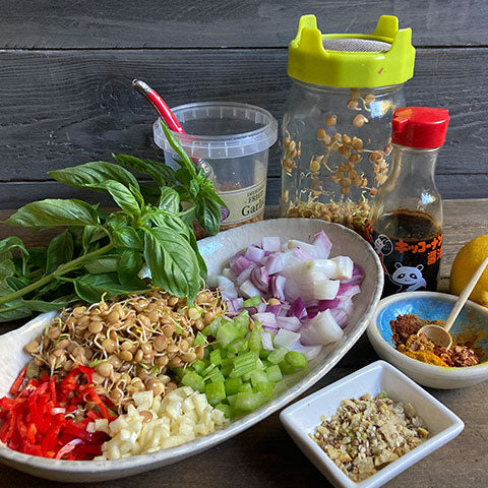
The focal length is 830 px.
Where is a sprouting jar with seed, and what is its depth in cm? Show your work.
Pixel: (342, 119)
Endpoints: (319, 217), (382, 15)
Size in the image = sqrt((382 - 319)^2 + (217 - 15)^2) = 212 px
Actual size: about 17.6 cm
Depth = focal length * actual size / size in the image = 830 * 17.6 / 212 = 68.9 cm
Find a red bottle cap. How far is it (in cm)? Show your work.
Pixel: (420, 127)
Endpoints: (391, 127), (448, 124)
Size in the image = sqrt((448 - 391)^2 + (127 - 124)^2) = 57 px
Actual size: about 4.0 cm
Depth = focal length * actual size / size in the image = 830 * 4.0 / 57 = 58.2 cm
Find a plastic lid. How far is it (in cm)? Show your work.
Pixel: (352, 55)
Endpoints: (288, 56), (414, 55)
Size in the image = sqrt((414 - 288)^2 + (56 - 55)^2) = 126 px
Actual size: about 9.7 cm
Depth = focal length * actual size / size in the image = 830 * 9.7 / 126 = 63.9 cm
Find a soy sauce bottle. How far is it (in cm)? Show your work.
Pixel: (410, 202)
Endpoints: (402, 290), (420, 107)
Size in the image = sqrt((420 - 402)^2 + (290 - 107)^2) = 184 px
Actual size: about 14.0 cm
Depth = focal length * actual size / size in the image = 830 * 14.0 / 184 = 63.2 cm
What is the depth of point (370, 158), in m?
0.694
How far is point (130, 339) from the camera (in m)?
0.564
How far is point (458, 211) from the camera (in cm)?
80.2
